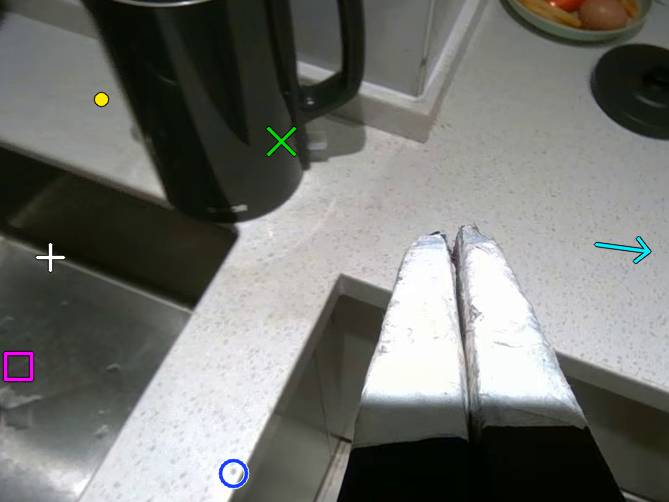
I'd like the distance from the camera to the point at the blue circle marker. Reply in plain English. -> Estimated at 40.4 cm.
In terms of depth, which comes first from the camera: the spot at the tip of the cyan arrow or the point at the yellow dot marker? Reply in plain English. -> Going with the spot at the tip of the cyan arrow.
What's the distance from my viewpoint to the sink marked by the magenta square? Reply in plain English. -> Estimated at 67.7 cm.
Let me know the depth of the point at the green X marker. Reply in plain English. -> That's 46.7 cm.
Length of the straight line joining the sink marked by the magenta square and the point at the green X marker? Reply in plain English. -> I'd say 44.4 cm.
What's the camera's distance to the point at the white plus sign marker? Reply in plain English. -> Somewhere near 74.8 cm.
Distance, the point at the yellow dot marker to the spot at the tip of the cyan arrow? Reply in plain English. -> Close to 56.2 cm.
